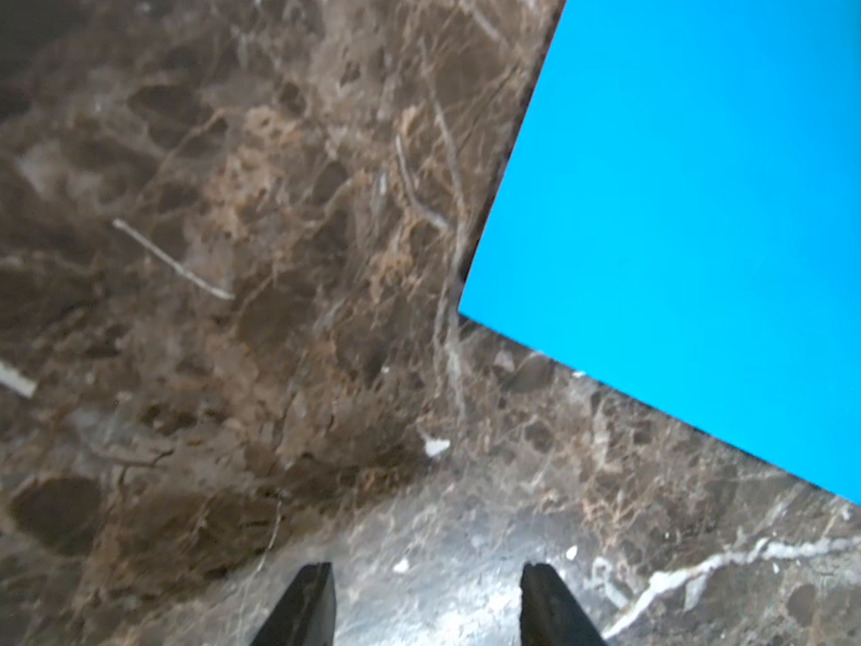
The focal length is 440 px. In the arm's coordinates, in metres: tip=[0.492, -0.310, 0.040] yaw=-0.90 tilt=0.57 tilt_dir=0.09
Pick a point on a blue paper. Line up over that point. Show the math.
Blue paper: pixel (698, 253)
Spot straight below the gripper: (396, 537)
Gap right in the picture ≈ 0.107 m
Gap up in the picture ≈ 0.077 m
Picture right, in the arm's axes = (cos(yaw), sin(yaw)) = (cos(-0.90), sin(-0.90)) = (0.622, -0.783)
Picture up, in the arm's axes = (-sin(yaw), cos(yaw)) = (0.783, 0.622)
Move = gap right * picture right + gap up * picture up = 0.107 * (0.622, -0.783) + 0.077 * (0.783, 0.622) = (0.127, -0.036) m
New position = tip + move = (0.492, -0.310) + (0.127, -0.036) = (0.619, -0.346) m
Length of the move = sqrt(0.127^2 + (-0.036)^2) = 0.132 m
Lined up before moving (within 0.02 m)? 0.132 >= 0.02, so no
